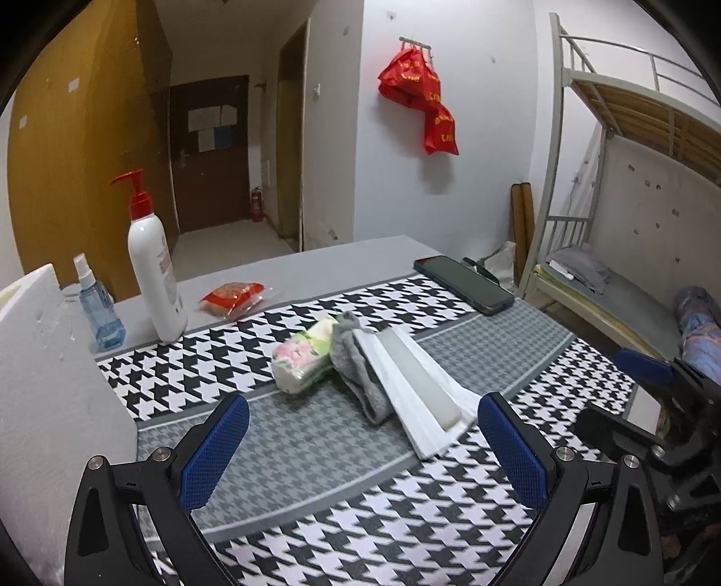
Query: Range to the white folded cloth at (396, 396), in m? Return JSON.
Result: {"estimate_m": 0.204}
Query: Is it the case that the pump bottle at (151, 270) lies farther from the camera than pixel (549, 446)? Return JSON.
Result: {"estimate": true}
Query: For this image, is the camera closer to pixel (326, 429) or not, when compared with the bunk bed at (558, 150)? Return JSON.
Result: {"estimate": true}
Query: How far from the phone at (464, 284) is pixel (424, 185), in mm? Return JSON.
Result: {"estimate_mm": 1229}
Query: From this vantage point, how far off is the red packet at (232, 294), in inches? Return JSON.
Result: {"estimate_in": 12.5}
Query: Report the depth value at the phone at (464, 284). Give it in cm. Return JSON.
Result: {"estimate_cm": 39.0}
